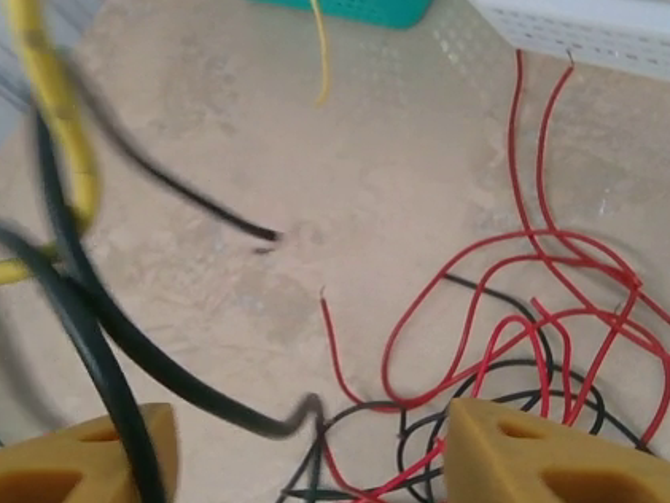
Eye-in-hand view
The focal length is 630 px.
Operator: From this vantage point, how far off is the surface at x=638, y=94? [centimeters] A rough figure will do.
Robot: 38 centimeters
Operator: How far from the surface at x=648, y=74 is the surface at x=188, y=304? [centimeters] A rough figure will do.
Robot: 33 centimeters
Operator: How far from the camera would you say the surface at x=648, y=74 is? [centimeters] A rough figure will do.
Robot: 36 centimeters
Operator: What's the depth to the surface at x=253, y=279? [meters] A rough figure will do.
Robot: 0.44 meters
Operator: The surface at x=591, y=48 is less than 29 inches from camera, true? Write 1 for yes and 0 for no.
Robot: 1
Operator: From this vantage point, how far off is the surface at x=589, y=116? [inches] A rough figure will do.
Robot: 15 inches
